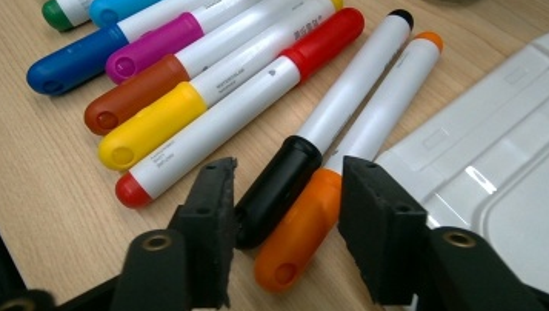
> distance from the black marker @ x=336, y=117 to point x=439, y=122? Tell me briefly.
Straight line: 0.046 meters.
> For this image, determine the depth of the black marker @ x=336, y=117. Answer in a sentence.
That's 0.144 meters.
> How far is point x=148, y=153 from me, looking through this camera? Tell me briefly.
Approximately 0.134 meters.
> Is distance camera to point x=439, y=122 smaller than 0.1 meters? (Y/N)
N
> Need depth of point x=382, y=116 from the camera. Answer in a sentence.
The camera is 0.143 meters from point x=382, y=116.
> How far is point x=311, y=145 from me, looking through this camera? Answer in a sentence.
I'd estimate 0.135 meters.
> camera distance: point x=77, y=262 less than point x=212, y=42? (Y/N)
Y
